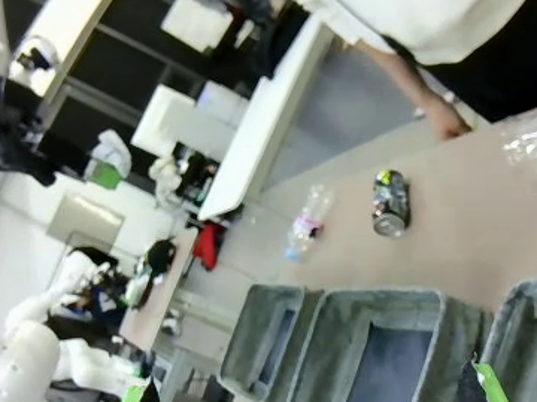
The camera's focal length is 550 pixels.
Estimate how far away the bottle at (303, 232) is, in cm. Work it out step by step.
Real span ≈ 17.1 cm
Edge pixels: (290, 260), (326, 189)
Span in pixels = √((326 - 290)² + (260 - 189)²) = 80 px
Depth = focal length × real span / span in pixels = 550 × 17.1 / 80 = 117.6 cm
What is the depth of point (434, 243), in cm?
77.4
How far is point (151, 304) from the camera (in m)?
2.582
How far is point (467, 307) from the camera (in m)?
0.593
